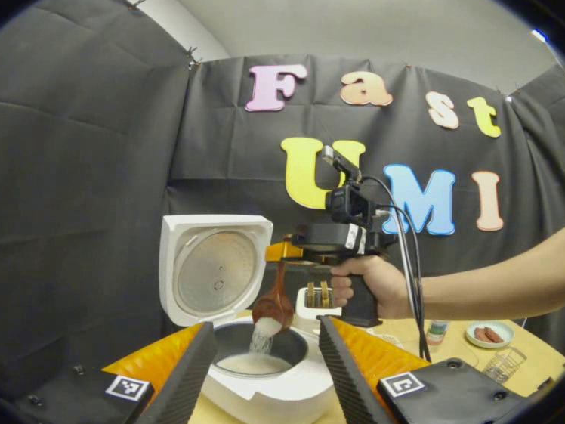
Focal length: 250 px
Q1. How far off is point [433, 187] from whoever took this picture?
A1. ~36 inches.

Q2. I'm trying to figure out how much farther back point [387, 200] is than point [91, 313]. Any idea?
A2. ~16 inches.

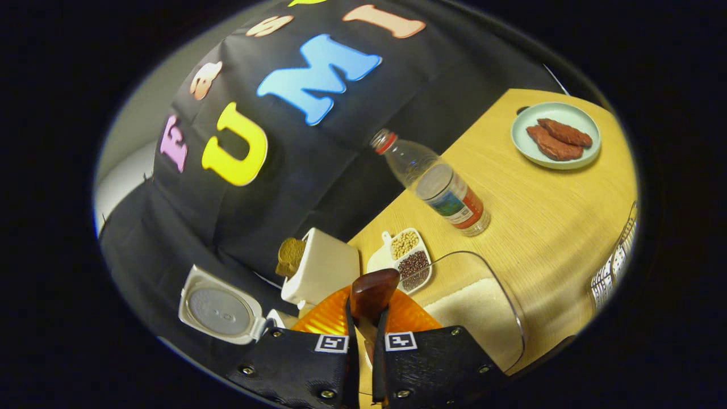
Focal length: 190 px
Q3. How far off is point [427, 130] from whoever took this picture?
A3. ~19 inches.

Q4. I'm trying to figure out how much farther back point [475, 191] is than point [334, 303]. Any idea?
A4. ~8 inches.

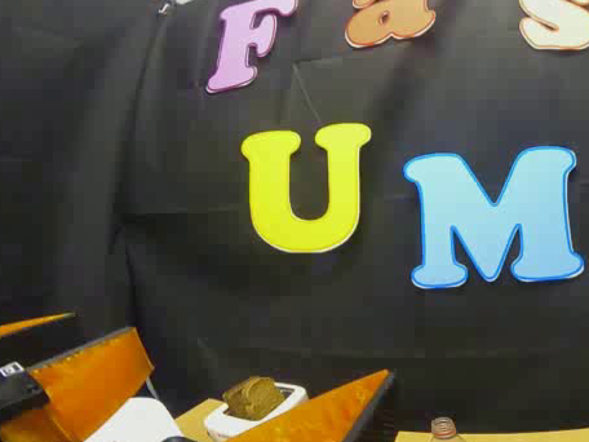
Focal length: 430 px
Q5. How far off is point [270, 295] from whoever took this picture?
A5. ~38 inches.

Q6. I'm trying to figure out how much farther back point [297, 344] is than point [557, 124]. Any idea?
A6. ~10 inches.

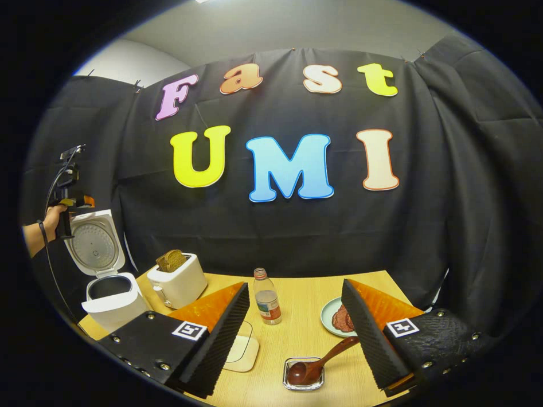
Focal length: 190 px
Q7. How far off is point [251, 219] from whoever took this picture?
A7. ~30 inches.

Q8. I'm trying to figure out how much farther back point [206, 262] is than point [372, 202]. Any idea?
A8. ~6 inches.

